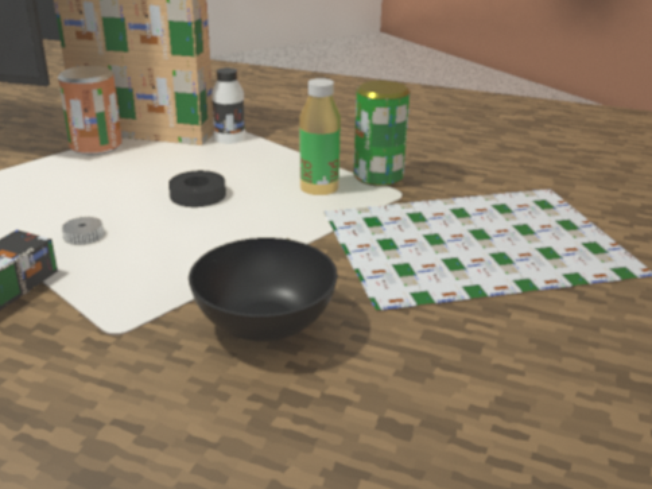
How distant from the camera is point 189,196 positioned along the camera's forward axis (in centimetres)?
83.9

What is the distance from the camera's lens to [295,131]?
1.08m

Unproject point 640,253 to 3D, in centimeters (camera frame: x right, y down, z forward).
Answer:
(33.8, 1.0, 77.3)

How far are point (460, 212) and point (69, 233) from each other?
448 mm

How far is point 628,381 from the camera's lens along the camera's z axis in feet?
1.93

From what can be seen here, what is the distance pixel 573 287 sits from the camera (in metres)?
0.71

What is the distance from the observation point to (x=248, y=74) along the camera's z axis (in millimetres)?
1350

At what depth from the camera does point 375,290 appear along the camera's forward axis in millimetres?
697

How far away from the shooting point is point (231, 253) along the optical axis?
0.67m

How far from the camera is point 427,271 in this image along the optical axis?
0.73 metres

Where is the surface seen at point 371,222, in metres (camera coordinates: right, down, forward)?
(0.052, -0.025, 0.820)

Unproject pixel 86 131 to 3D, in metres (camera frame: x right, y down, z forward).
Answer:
(-0.331, -0.156, 0.962)

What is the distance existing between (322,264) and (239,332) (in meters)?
0.11

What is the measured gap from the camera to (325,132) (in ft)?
2.76

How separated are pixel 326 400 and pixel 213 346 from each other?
0.12m

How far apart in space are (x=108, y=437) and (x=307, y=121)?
0.45 metres
